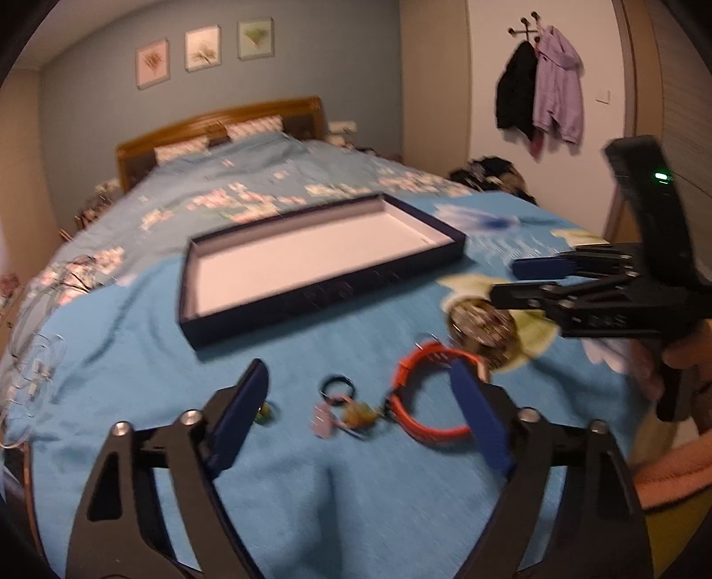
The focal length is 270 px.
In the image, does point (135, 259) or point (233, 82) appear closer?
point (135, 259)

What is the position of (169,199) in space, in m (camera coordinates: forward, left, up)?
(0.783, 0.688, 0.321)

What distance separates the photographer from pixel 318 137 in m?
2.098

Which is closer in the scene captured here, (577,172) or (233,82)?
(577,172)

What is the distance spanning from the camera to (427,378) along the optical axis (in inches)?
6.75

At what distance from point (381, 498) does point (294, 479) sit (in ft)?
0.152

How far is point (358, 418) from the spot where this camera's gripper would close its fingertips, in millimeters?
41

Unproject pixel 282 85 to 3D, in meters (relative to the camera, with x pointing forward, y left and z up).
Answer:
(1.771, 0.638, 1.694)

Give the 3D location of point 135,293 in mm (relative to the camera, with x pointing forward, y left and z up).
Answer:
(250, 270, -7)

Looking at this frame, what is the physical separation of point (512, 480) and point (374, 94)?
279.3cm

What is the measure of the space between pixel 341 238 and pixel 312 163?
3.554 ft

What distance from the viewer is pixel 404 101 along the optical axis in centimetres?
222.7

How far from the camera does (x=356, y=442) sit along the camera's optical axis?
136 mm

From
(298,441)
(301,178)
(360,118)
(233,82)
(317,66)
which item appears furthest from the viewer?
(360,118)

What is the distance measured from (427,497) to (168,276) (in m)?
0.347

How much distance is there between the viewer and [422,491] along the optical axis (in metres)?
0.110

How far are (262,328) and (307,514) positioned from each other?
0.148m

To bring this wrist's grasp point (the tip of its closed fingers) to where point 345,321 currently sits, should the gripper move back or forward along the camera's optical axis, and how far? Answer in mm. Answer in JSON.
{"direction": "forward", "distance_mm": 89}

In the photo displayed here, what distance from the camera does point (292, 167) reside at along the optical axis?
3.956 feet

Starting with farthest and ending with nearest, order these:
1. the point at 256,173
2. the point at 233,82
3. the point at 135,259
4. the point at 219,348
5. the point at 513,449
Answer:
1. the point at 233,82
2. the point at 256,173
3. the point at 135,259
4. the point at 219,348
5. the point at 513,449

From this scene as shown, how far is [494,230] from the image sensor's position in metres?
0.363

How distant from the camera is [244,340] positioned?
0.203 m

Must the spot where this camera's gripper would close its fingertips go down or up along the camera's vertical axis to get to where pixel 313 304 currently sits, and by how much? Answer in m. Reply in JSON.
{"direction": "up", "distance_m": 0.021}

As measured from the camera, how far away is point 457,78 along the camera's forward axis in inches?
61.79

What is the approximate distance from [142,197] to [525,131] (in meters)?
2.178

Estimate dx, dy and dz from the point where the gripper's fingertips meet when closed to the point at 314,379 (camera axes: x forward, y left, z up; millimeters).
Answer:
(43, 29, -26)
